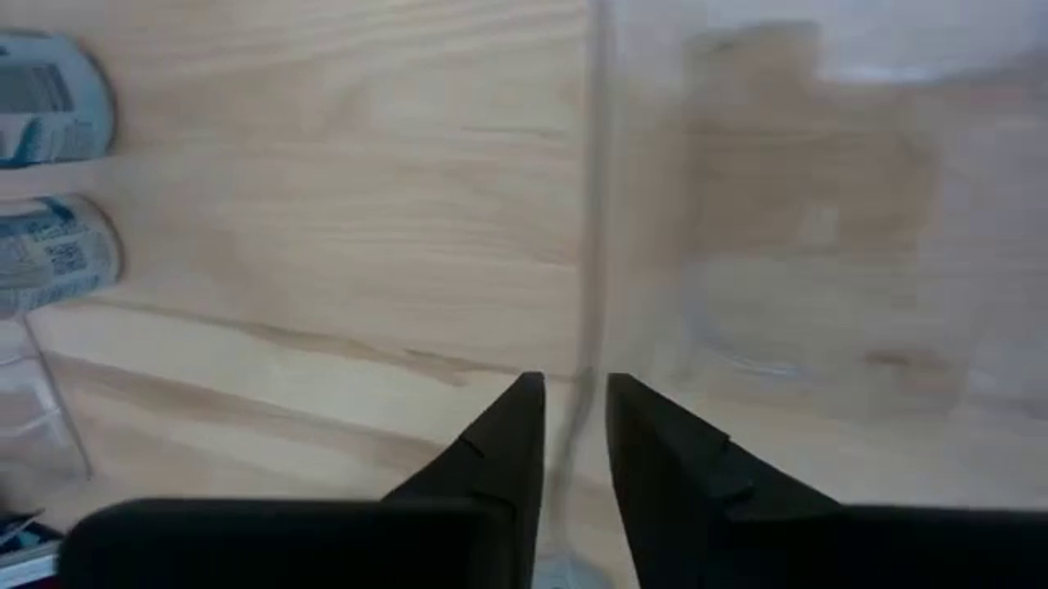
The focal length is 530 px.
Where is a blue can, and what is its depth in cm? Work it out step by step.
Position in the image: (56, 98)
Edge pixels: (57, 36), (57, 161)
Size in the image = 161 - 36 = 125 px
Physical size: about 5.3 cm
Distance from the camera = focal length * physical size / size in the image = 530 * 5.3 / 125 = 22.5 cm
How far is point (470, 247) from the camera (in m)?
0.203
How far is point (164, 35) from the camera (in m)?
0.218
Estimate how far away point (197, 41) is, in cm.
21.4
